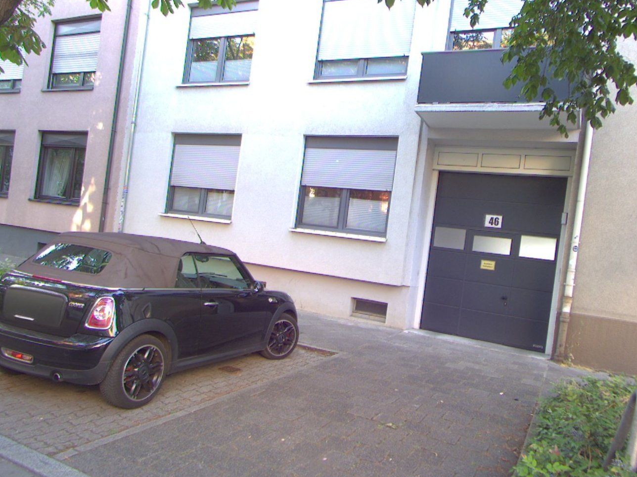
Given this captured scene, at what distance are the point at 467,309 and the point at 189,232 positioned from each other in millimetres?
6512

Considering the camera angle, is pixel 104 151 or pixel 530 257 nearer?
pixel 530 257

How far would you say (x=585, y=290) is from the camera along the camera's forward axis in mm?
7490

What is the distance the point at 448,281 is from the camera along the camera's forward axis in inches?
364

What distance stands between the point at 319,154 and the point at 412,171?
212 centimetres

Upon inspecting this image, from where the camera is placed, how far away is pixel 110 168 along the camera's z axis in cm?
1293

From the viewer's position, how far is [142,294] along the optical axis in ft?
14.3

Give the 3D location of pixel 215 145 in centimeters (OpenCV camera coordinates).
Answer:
(-232, -204, 1154)

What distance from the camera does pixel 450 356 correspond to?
7.30m

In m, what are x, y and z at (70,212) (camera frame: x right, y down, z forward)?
(-6.60, -0.67, 13.73)

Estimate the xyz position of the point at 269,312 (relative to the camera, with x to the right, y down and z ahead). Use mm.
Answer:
(-585, 883, 6014)

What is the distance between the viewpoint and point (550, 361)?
25.1 feet

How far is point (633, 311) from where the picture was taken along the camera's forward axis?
7128 millimetres

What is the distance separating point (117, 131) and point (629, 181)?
1155cm

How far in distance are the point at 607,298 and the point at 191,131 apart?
9.35 metres

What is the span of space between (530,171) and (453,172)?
1.43 m

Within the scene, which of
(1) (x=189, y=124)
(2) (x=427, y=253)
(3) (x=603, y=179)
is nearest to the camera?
(3) (x=603, y=179)

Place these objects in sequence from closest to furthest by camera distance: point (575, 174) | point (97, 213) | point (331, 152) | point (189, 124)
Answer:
1. point (575, 174)
2. point (331, 152)
3. point (189, 124)
4. point (97, 213)

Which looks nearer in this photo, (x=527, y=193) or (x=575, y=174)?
(x=575, y=174)

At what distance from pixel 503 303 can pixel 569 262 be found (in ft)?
4.79

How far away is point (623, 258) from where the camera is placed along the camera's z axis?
23.8ft

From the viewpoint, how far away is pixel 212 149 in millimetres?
11605

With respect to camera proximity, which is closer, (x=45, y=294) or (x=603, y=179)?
(x=45, y=294)
